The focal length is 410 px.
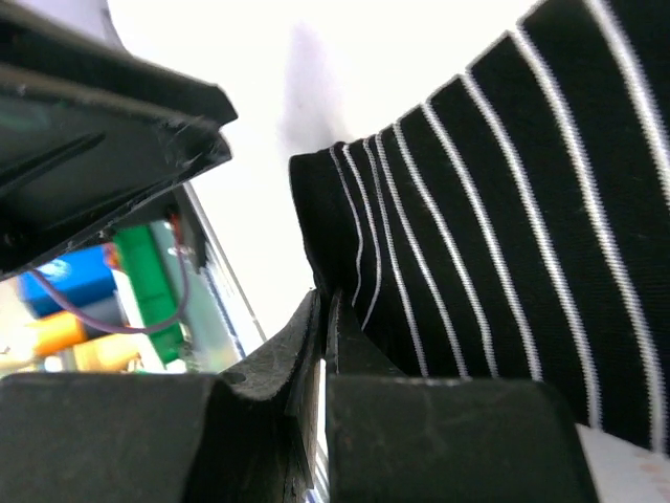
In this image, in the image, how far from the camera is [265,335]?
0.308m

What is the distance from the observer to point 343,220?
13.7 cm

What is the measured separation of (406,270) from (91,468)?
0.304 ft

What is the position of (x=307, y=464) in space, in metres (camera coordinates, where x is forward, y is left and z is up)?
(0.071, 0.006, -0.038)

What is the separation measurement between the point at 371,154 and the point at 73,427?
0.098 m

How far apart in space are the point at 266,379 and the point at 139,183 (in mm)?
92

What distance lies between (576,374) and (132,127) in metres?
0.130

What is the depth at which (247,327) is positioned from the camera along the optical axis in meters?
0.340

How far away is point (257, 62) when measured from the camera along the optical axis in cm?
17.4

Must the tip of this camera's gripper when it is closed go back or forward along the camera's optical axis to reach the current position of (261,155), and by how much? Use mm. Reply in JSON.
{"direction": "forward", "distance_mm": 53}

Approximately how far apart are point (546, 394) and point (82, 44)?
0.159m

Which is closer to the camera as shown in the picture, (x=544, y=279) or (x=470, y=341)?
(x=544, y=279)

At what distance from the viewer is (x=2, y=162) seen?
11.9 centimetres

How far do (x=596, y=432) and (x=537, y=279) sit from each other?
0.116 ft

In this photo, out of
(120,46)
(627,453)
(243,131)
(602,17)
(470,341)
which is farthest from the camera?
(120,46)

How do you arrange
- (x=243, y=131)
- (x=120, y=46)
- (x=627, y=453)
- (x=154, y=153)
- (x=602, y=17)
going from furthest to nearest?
(x=120, y=46), (x=243, y=131), (x=154, y=153), (x=627, y=453), (x=602, y=17)

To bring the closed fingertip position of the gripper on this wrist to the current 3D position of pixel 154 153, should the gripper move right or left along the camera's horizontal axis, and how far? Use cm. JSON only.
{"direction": "left", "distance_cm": 5.3}

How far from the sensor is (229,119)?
0.500 ft

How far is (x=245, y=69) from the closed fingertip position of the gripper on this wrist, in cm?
11.4

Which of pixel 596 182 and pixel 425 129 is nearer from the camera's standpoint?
pixel 596 182

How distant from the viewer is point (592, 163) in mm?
66

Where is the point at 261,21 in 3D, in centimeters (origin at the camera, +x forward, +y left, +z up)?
(15.8, 3.2, 8.8)

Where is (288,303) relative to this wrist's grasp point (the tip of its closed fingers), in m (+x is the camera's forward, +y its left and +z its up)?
(0.087, 0.026, -0.012)

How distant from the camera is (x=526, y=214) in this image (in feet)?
0.259

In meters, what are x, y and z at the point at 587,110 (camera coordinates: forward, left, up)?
(0.065, -0.039, 0.022)

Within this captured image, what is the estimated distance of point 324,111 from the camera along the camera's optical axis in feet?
0.457

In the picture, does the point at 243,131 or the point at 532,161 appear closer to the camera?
the point at 532,161
